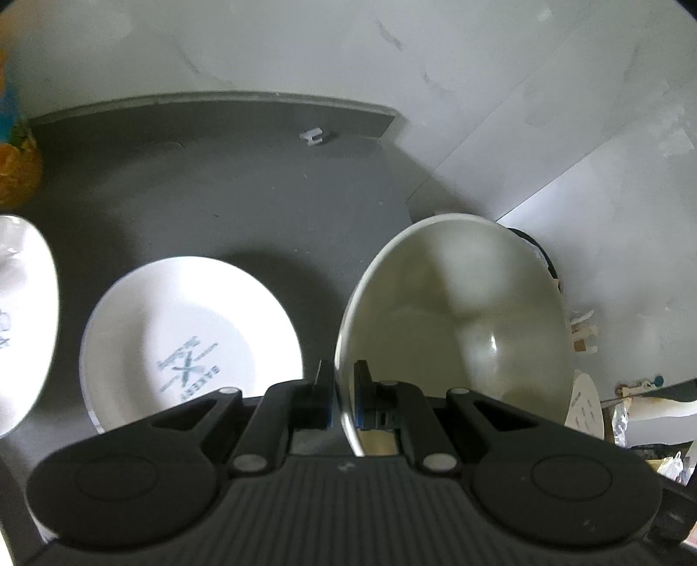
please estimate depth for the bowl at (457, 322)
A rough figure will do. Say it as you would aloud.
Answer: twenty centimetres
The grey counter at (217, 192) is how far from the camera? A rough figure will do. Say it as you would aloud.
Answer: thirty centimetres
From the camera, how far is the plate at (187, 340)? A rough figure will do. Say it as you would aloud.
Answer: twenty-four centimetres
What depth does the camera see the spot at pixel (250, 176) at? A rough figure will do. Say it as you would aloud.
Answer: thirty-two centimetres
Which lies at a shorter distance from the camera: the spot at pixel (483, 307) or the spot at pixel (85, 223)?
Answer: the spot at pixel (483, 307)
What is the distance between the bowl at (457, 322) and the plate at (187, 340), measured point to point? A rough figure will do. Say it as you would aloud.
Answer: twenty centimetres
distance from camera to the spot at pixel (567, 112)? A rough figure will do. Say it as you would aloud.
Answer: forty-two centimetres
